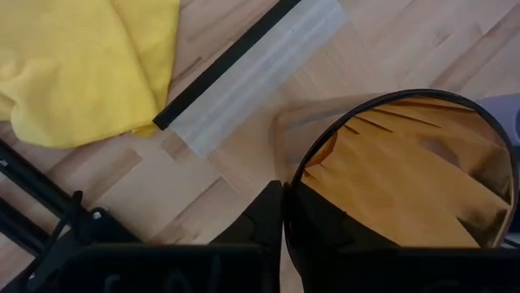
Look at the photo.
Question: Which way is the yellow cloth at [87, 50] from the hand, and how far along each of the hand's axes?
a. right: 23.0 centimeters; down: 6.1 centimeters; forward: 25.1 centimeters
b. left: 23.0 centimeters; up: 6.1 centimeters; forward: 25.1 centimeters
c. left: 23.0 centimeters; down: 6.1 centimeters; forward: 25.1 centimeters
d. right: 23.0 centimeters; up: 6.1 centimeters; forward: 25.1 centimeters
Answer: b

